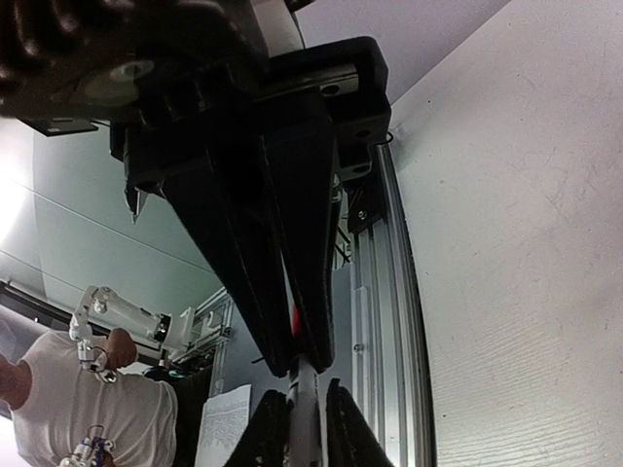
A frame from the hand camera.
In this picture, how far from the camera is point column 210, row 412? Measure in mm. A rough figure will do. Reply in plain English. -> The estimated depth of point column 210, row 412 from the camera is 687 mm.
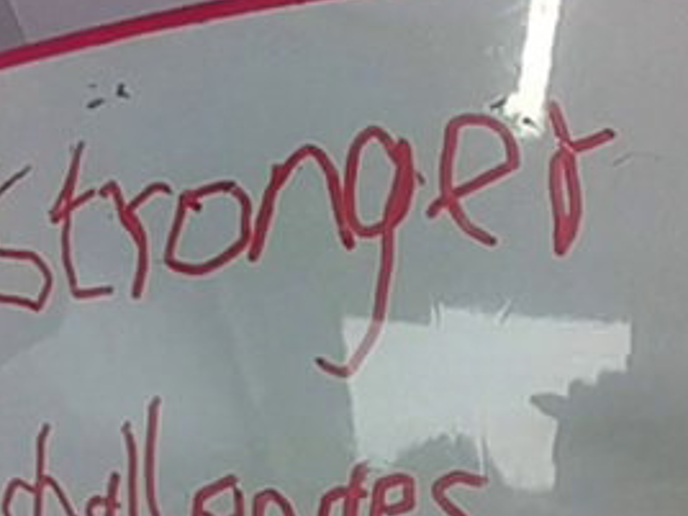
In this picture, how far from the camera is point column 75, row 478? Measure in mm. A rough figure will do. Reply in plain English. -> The estimated depth of point column 75, row 478 from the camera is 260 mm.
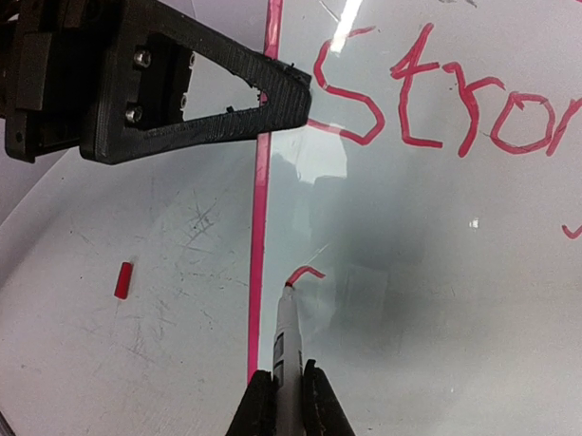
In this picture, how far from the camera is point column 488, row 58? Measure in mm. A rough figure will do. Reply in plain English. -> The estimated depth of point column 488, row 58 from the camera is 99 mm.
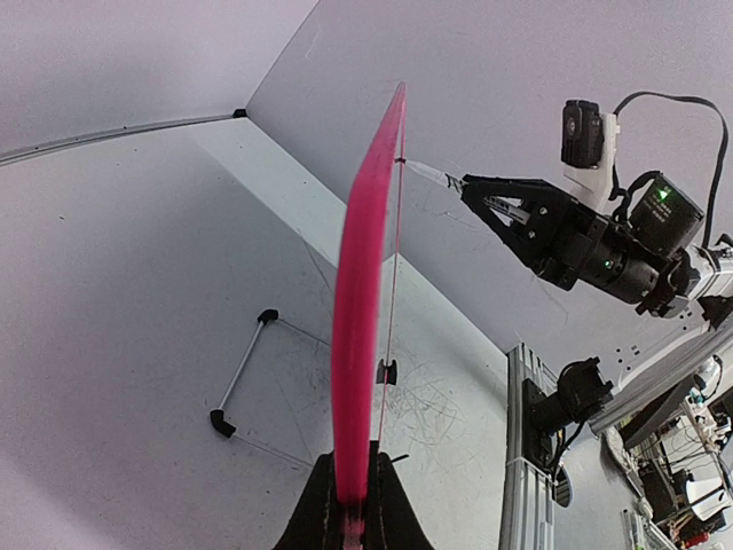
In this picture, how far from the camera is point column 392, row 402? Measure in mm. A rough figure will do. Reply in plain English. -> The estimated depth of point column 392, row 402 from the camera is 442 mm.
